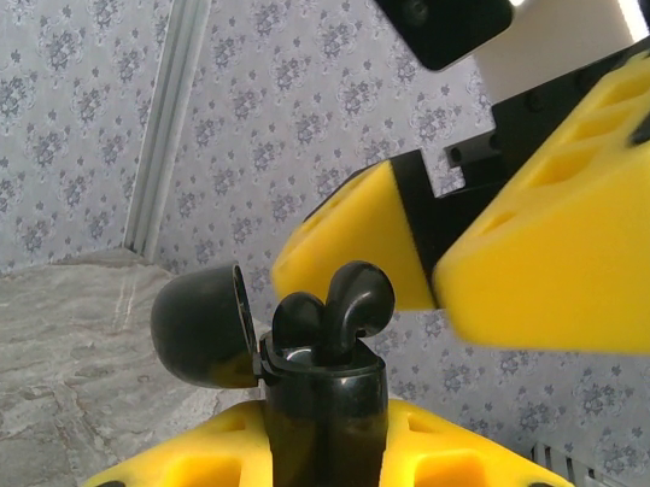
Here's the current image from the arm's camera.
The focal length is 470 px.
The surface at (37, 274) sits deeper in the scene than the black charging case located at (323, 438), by 56.9 centimeters.
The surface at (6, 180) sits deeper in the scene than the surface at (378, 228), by 43.4 centimeters.
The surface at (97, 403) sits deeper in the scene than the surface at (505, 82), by 29.8 centimeters.
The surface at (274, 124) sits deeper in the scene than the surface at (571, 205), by 67.2 centimeters.
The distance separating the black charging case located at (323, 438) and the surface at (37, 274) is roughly 69.4 centimeters.
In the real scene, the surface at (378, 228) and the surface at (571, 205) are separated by 9.6 centimeters, point to point.
